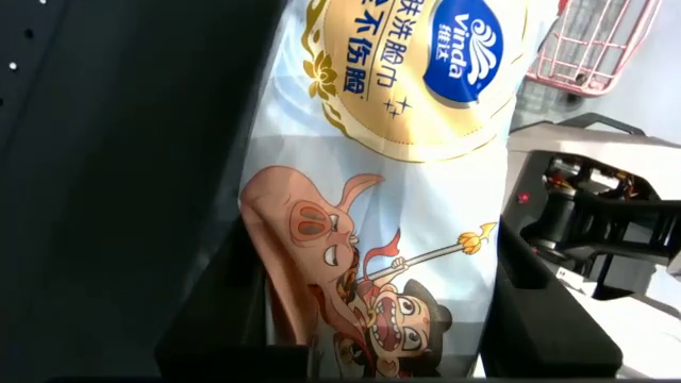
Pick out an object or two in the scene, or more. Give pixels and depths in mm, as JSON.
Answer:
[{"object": "pink cart", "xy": [601, 48], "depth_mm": 1072}]

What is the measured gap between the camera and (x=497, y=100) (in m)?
0.089

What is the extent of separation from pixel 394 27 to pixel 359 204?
0.148ft

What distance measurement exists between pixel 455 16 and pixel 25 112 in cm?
30.7

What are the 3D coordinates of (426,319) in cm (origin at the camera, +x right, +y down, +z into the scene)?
(2.1, 3.0, 8.7)

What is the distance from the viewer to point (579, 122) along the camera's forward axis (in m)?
0.969

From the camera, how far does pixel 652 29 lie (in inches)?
42.27

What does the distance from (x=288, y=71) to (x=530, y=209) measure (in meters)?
0.932

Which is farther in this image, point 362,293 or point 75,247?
point 75,247

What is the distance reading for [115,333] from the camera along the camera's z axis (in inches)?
9.21

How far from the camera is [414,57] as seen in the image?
0.086 meters

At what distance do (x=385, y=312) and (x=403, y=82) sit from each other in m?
0.057

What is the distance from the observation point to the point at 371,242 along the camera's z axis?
90mm

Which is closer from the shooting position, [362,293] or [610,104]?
[362,293]

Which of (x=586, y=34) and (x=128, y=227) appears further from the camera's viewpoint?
(x=586, y=34)

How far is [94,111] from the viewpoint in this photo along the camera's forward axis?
25.8cm

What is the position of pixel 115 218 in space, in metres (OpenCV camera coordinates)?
(-0.158, 0.015, 0.246)

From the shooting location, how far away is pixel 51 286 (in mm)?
243
